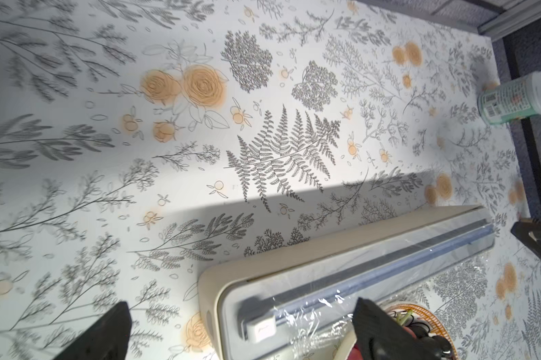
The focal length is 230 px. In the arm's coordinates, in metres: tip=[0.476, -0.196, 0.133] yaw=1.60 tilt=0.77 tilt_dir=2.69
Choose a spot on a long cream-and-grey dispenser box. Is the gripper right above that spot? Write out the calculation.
Long cream-and-grey dispenser box: at (261, 294)
Spot straight below the gripper: (188, 269)
Error right in the picture ≈ 0.036 m
Error up in the picture ≈ -0.009 m
Picture right, in the arm's axes = (cos(yaw), sin(yaw)) = (cos(1.60), sin(1.60)) = (-0.029, 1.000)
Picture up, in the arm's axes = (-sin(yaw), cos(yaw)) = (-1.000, -0.029)
Move = error right × picture right + error up × picture up = 0.036 × (-0.029, 1.000) + (-0.009) × (-1.000, -0.029) = (0.008, 0.036) m
New position = tip + move = (0.476, -0.196) + (0.008, 0.036) = (0.484, -0.160) m
Distance to move = √(0.008² + 0.036²) = 0.037 m
Lined up (within 0.02 m)? 0.037 ≥ 0.02, so no
